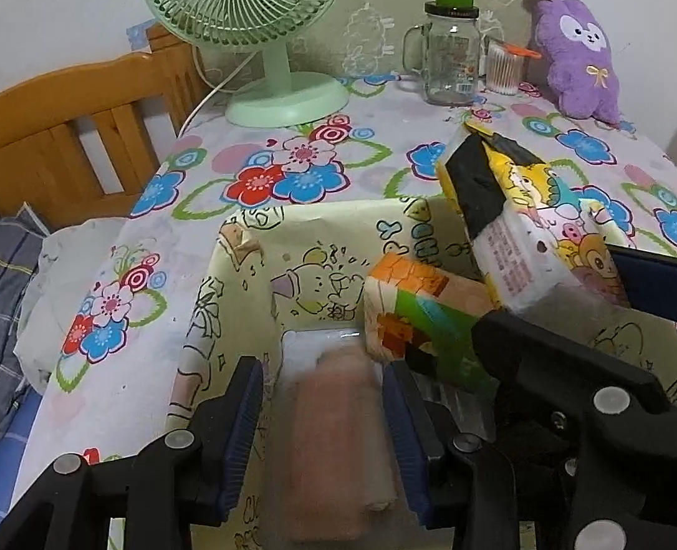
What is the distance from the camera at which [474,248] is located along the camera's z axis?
10.6 centimetres

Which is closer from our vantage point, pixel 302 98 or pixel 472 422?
pixel 472 422

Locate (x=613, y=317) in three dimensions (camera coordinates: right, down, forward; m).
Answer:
(0.078, 0.012, 0.088)

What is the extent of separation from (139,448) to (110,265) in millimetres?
173

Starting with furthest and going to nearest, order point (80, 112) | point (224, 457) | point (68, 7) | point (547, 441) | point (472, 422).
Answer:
point (80, 112) → point (68, 7) → point (472, 422) → point (547, 441) → point (224, 457)

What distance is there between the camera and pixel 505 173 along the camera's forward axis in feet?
0.335

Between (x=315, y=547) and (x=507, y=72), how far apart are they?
604 millimetres

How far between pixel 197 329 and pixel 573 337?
0.395 ft

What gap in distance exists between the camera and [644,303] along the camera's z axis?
0.089m

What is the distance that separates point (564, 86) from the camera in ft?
1.444

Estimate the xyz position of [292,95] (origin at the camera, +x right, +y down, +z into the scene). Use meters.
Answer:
(-0.058, -0.235, 0.462)

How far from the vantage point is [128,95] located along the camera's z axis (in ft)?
1.726

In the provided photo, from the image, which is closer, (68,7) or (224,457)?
(224,457)

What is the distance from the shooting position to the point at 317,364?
7.84 inches

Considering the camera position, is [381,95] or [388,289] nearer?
[388,289]

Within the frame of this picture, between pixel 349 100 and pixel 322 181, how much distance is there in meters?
0.207

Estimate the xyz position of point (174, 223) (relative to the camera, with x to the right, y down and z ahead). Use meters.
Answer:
(-0.151, -0.047, 0.329)

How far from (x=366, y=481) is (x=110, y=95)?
2.229ft

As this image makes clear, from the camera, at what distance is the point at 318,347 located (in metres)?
0.218

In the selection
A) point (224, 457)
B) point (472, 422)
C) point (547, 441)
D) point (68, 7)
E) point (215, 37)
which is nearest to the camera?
point (224, 457)

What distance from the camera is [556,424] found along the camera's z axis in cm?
6.3

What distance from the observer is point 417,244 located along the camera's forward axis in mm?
178
